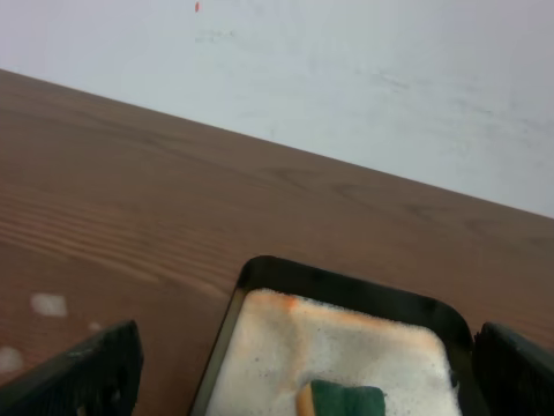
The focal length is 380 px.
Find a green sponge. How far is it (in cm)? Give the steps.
Position in the image: (324, 399)
Edge pixels: (297, 398), (383, 398)
Size in the image = 383 - 297 = 86 px
Physical size ≈ 5.5 cm
Distance from the camera = focal length × physical size / size in the image = 380 × 5.5 / 86 = 24.3 cm
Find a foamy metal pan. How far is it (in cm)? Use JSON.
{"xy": [322, 305], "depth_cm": 32.2}
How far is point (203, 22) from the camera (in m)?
0.509
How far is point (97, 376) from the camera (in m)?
0.076
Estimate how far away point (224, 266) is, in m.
0.344
